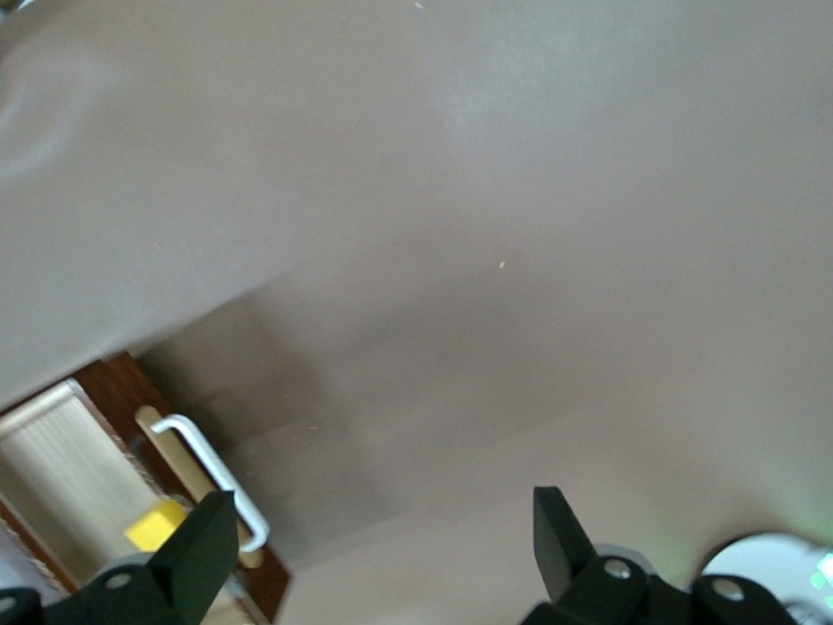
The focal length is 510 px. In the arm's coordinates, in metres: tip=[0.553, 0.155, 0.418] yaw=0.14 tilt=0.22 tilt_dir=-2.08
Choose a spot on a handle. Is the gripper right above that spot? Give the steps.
Handle: pixel (215, 470)
Where the gripper would land: (457, 259)
Gap right in the picture ≈ -0.233 m
Gap up in the picture ≈ -0.190 m
Picture right, in the arm's axes = (cos(yaw), sin(yaw)) = (cos(0.14), sin(0.14)) = (0.990, 0.140)
Picture up, in the arm's axes = (-sin(yaw), cos(yaw)) = (-0.140, 0.990)
Move = gap right · picture right + gap up · picture up = -0.233 · (0.990, 0.140) + (-0.190) · (-0.140, 0.990) = (-0.204, -0.221) m
Target = tip + move = (0.553, 0.155) + (-0.204, -0.221) = (0.349, -0.066) m
Length of the move = √((-0.204)² + (-0.221)²) = 0.301 m
Lined up (within 0.02 m)? 0.301 ≥ 0.02, so no
